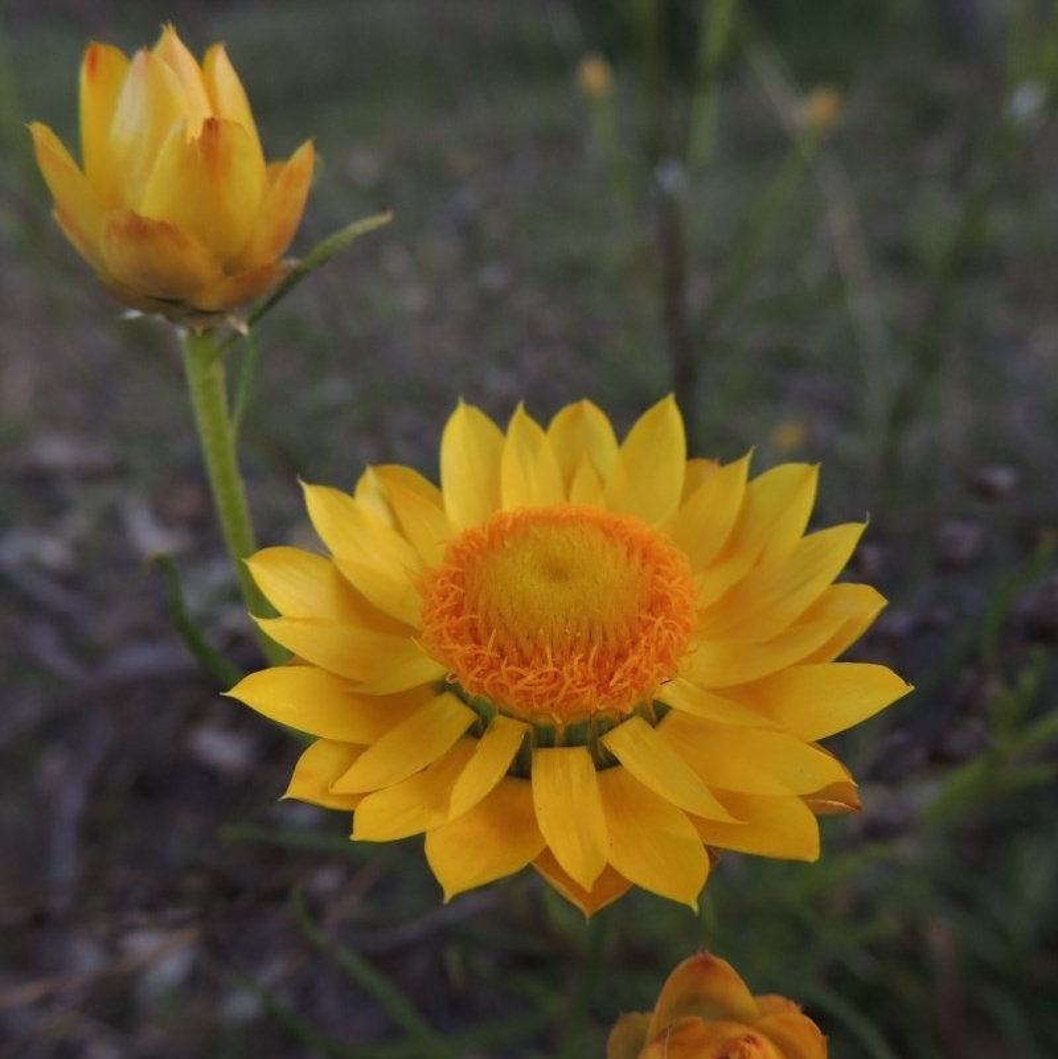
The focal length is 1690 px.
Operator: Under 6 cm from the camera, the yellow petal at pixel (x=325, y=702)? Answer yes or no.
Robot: no
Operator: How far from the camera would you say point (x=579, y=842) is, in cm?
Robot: about 9 cm
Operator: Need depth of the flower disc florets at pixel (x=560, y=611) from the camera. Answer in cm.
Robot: about 10 cm
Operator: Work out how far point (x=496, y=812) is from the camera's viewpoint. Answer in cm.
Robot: about 9 cm
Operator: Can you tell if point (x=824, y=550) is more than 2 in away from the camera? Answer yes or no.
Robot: yes
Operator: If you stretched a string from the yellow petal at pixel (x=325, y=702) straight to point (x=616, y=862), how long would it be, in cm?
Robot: about 2 cm
